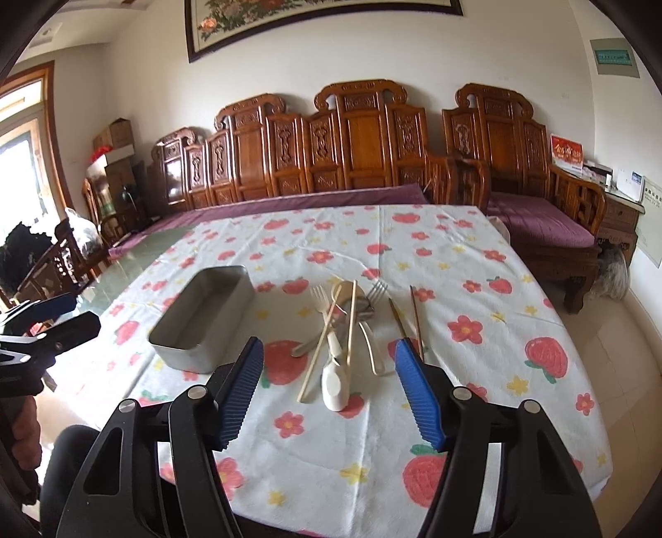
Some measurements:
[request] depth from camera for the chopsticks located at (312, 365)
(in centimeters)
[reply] It's roughly 31.6 centimetres from the lens.
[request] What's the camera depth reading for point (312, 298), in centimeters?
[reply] Looks like 43.6 centimetres.
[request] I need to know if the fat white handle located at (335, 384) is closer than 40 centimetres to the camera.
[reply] yes
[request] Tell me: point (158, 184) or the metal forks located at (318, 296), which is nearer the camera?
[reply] Should be the metal forks located at (318, 296).
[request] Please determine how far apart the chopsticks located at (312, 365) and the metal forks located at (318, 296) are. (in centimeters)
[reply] roughly 14.7 centimetres
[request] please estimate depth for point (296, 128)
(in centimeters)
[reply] About 129.0 centimetres.
